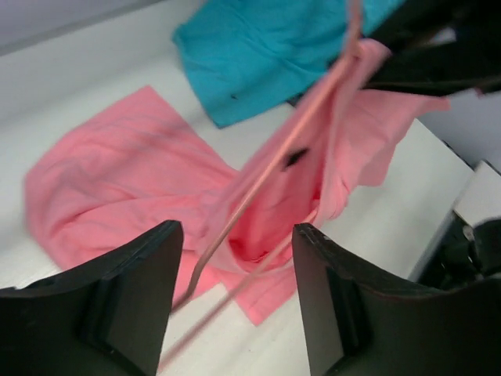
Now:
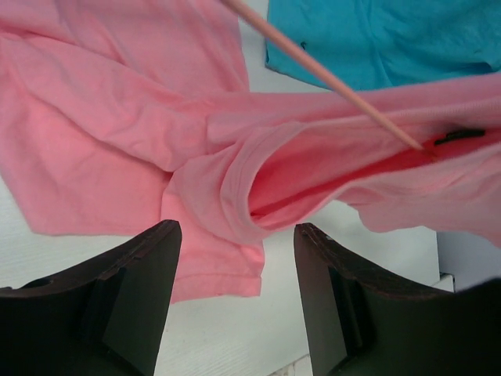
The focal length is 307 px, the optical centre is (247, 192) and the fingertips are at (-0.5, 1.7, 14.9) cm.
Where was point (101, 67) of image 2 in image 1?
[122, 209]
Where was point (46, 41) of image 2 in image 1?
[87, 214]
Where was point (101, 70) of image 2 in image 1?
[123, 211]
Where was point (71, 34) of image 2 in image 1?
[97, 200]
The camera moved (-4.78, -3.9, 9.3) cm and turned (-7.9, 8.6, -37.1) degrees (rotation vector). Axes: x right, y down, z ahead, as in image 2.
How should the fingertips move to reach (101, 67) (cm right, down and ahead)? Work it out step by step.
Match in image 1: (122, 209)
Lens distortion: small
Without the rotation = (122, 209) rotated by (7.9, -8.6, 37.1) degrees = (95, 67)
Parallax in x = 95 − 101 = -6 px, too small to triangulate
Depth by eye ≈ 28.5 cm
Right of the camera ≈ -13.7 cm
Down from the camera ≈ -11.7 cm
Offset = (right, down, depth) − fingertips = (-13.7, -11.7, 28.5) − (-0.5, 1.7, 14.9) = (-13.2, -13.4, 13.6) cm
Would the fingertips close on that exact spot? no
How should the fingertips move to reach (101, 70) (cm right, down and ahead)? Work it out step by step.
Match in image 1: (123, 211)
Lens distortion: small
Without the rotation = (123, 211) rotated by (7.9, -8.6, 37.1) degrees = (95, 70)
Parallax in x = 95 − 101 = -6 px, too small to triangulate
Depth by eye ≈ 28.6 cm
Right of the camera ≈ -13.8 cm
Down from the camera ≈ -11.5 cm
Offset = (right, down, depth) − fingertips = (-13.8, -11.5, 28.6) − (-0.5, 1.7, 14.9) = (-13.3, -13.2, 13.7) cm
Would the fingertips close on that exact spot? no
